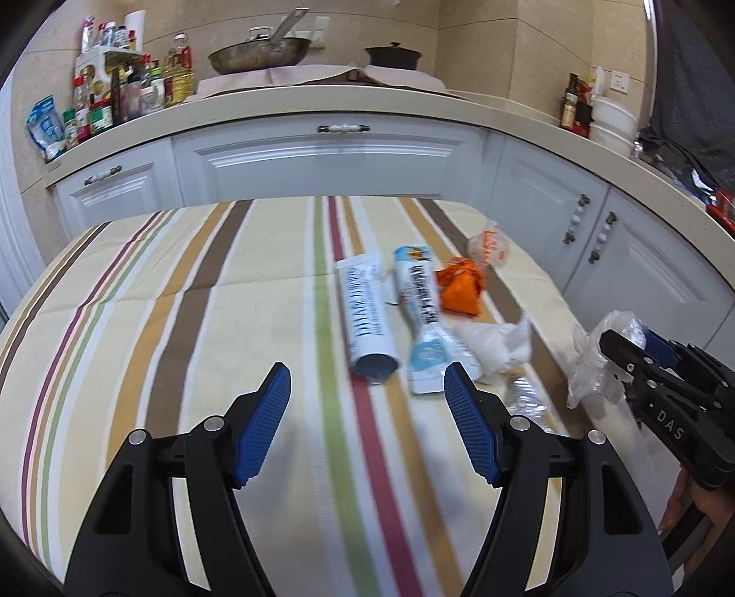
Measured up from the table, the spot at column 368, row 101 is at 14.3 centimetres.
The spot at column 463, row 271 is 3.8 centimetres above the table.
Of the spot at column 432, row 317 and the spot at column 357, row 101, the spot at column 432, row 317 is lower.
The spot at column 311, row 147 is 3.1 centimetres above the table.
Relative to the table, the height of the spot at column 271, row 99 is 15.5 centimetres.
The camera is 15.9 centimetres above the table.
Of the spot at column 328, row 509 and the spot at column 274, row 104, the spot at column 328, row 509 is lower.
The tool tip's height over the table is 4.8 centimetres.
